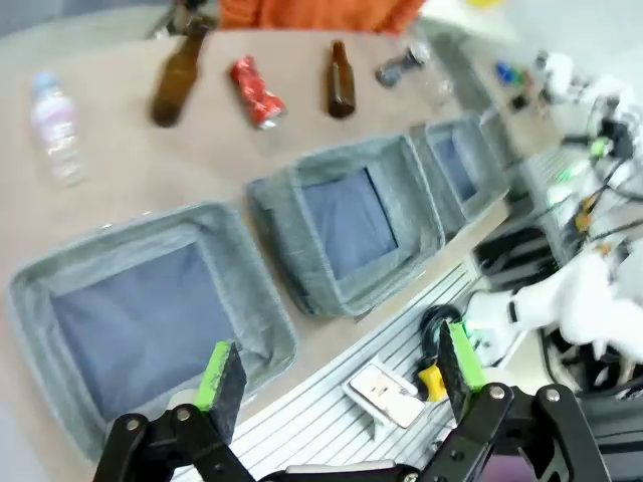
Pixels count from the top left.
the surface at [448, 196] distance from lens (centimeters) = 69
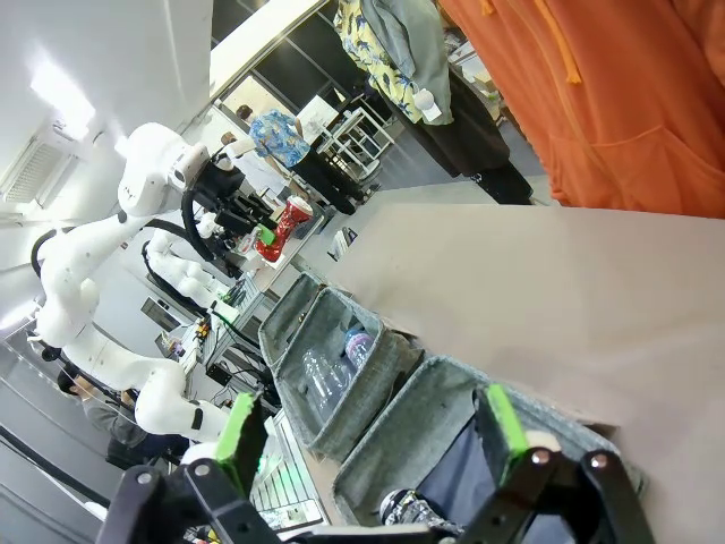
the surface at [351, 87] distance from lens (centimeters) = 560
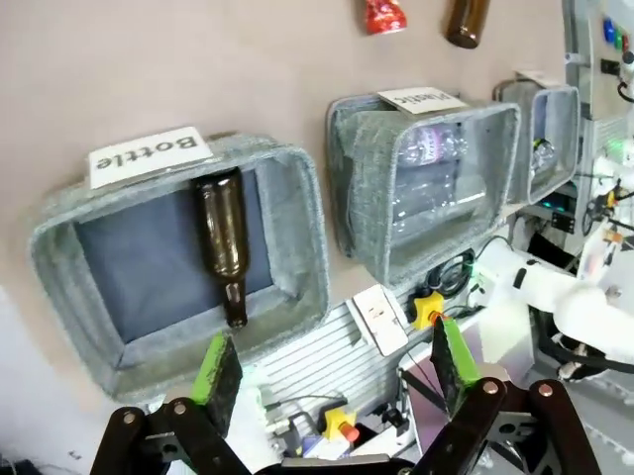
the surface at [479, 228] distance from lens (centimeters) = 56
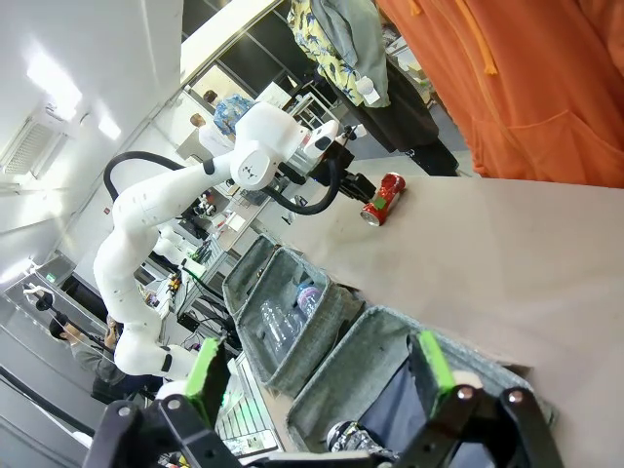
the surface at [519, 154] distance from lens (centimeters) = 48
